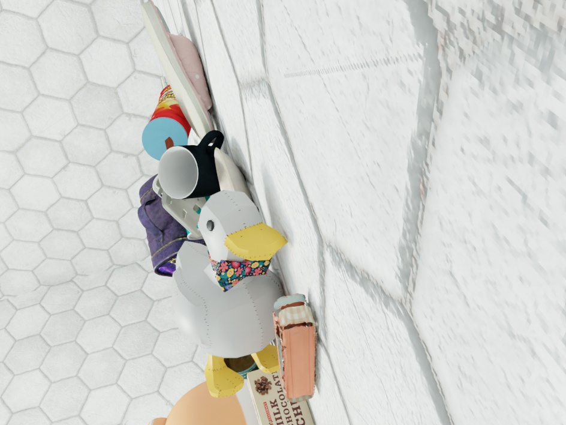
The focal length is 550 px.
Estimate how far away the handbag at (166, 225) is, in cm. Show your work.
Edge pixels: (153, 176), (202, 244)
True size across the line of sight ≈ 18.3 cm
Size in the image = √((202 - 153)² + (244 - 176)²) = 84 px
Distance = focal length · true size / size in the image = 550 · 18.3 / 84 = 119.8 cm
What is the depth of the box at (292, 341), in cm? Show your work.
Edge pixels: (290, 294), (303, 400)
True size across the line of sight ≈ 11.6 cm
Size in the image = √((303 - 290)² + (400 - 294)²) = 107 px
Distance = focal length · true size / size in the image = 550 · 11.6 / 107 = 59.6 cm
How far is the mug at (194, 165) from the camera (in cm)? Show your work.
Edge pixels: (209, 131), (209, 196)
True size across the line of sight ≈ 10.5 cm
Size in the image = 196 - 131 = 65 px
Distance = focal length · true size / size in the image = 550 · 10.5 / 65 = 88.8 cm
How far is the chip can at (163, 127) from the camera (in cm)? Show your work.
Edge pixels: (160, 92), (186, 144)
True size across the line of sight ≈ 11.1 cm
Size in the image = √((186 - 160)² + (144 - 92)²) = 58 px
Distance = focal length · true size / size in the image = 550 · 11.1 / 58 = 105.3 cm
